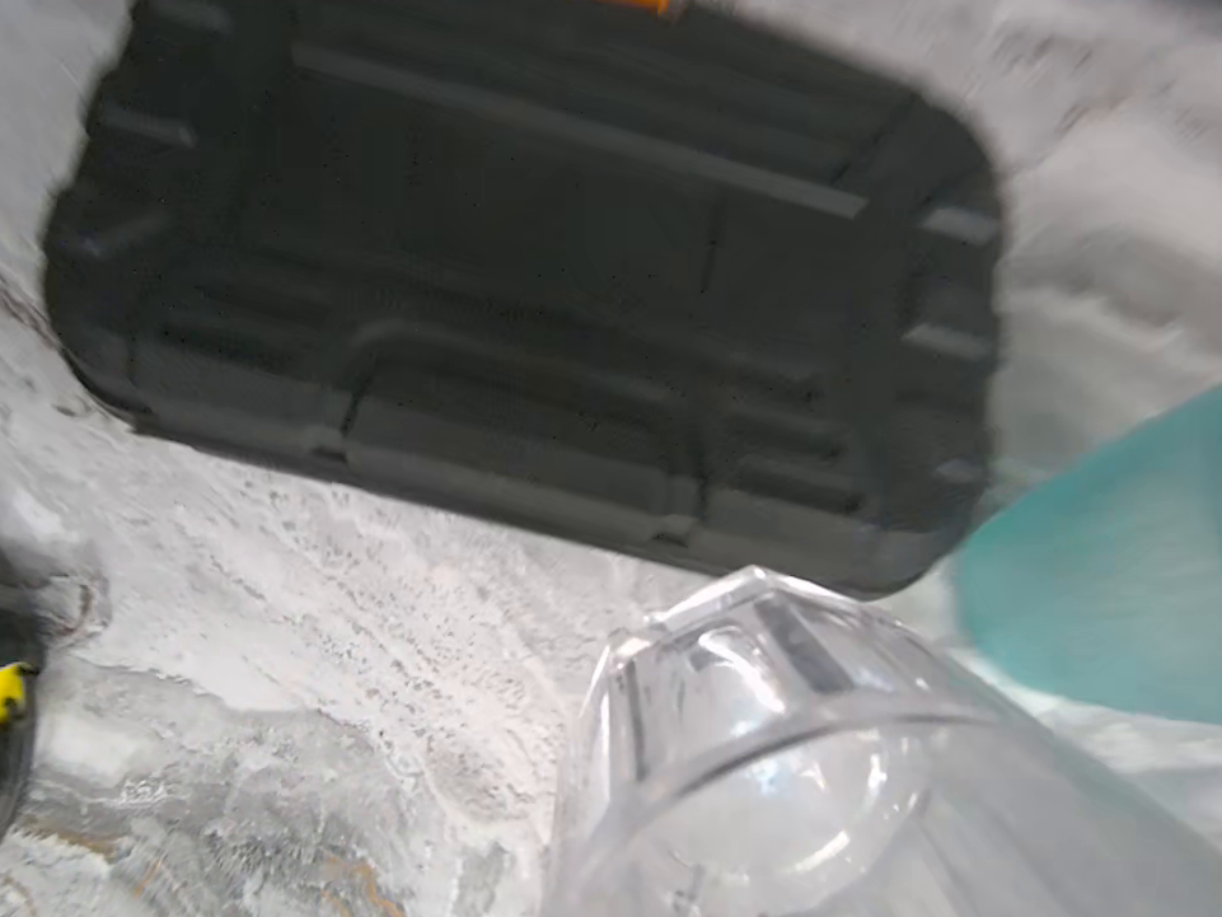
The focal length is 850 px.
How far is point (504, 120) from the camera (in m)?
0.224
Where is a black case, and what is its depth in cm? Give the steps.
Position in the image: (519, 237)
Endpoints: (84, 130), (998, 353)
Apparent size = √((998 - 84)² + (353 - 130)²) = 941 px
Actual size ≈ 24.0 cm
Distance from the camera = focal length · actual size / apparent size = 850 · 24.0 / 941 = 21.7 cm
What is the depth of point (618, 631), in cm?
26.7
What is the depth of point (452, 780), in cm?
25.3
